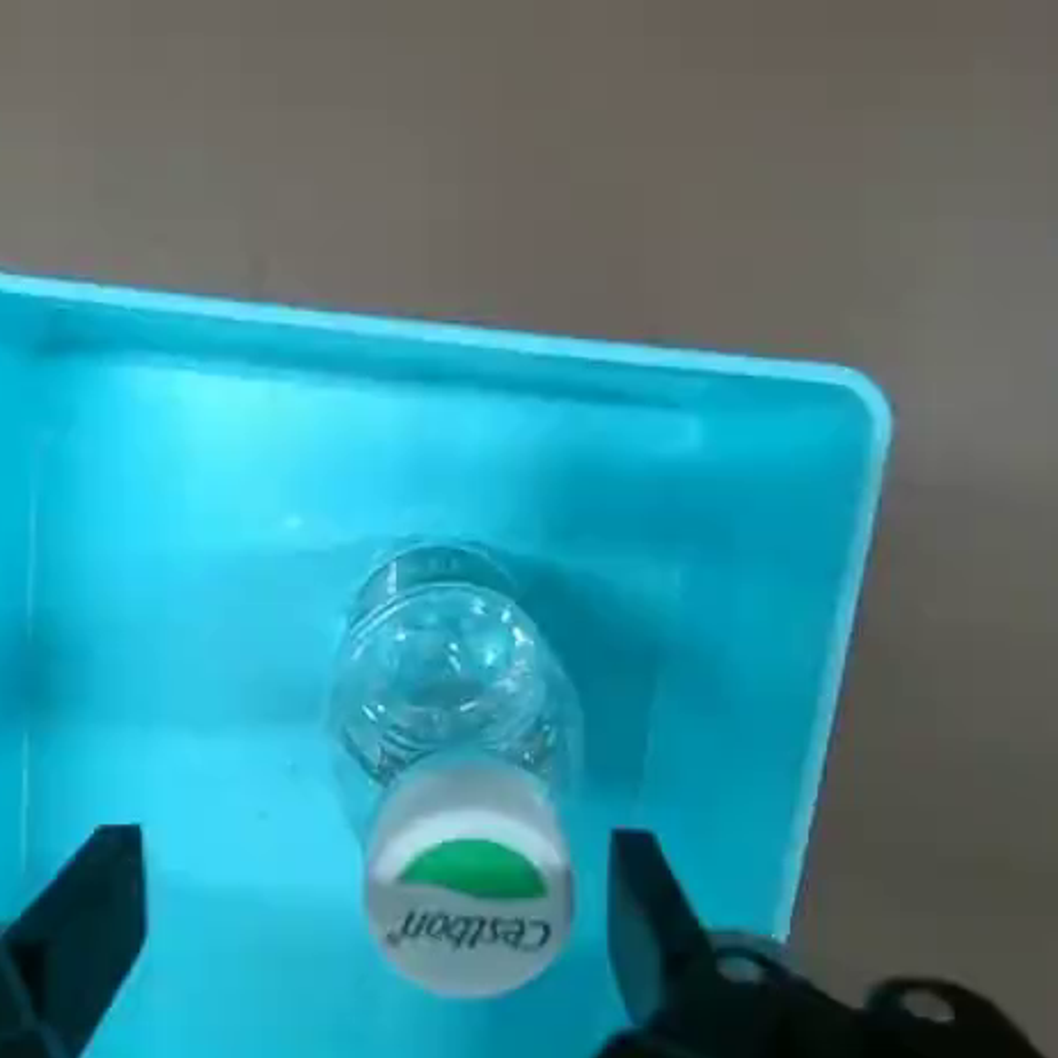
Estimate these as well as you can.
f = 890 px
**For my lab report, what is the width of the lid (cm)?**
2.9

**What's the depth of the bottle in this frame (cm)?**
17.7

